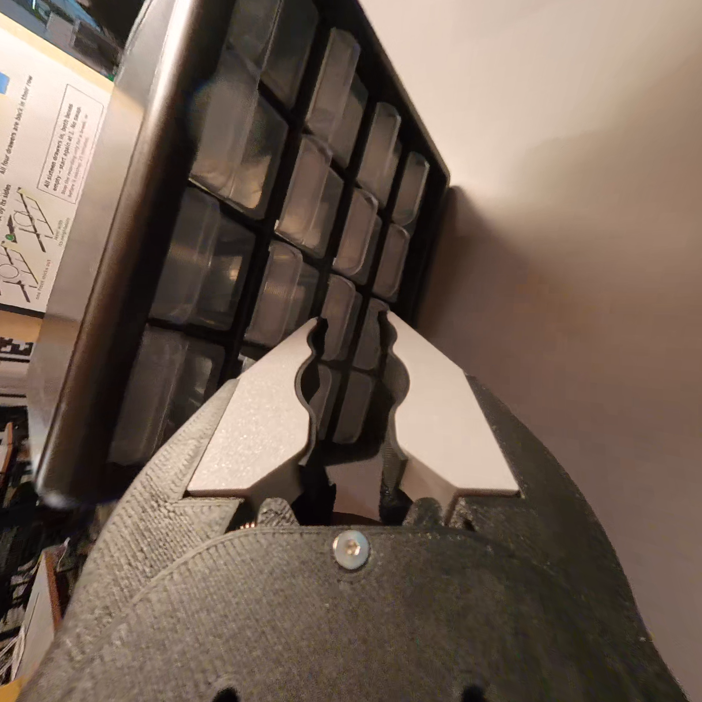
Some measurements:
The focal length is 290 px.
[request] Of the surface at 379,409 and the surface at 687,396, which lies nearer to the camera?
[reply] surface at 687,396
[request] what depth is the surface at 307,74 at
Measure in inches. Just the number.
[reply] 6.1
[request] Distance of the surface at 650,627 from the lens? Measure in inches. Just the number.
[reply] 5.9
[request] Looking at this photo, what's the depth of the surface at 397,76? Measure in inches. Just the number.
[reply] 7.3
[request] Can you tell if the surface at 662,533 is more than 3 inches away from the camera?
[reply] Yes
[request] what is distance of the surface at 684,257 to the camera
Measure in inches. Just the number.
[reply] 6.6
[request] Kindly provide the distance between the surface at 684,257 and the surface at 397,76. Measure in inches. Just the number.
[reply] 7.9
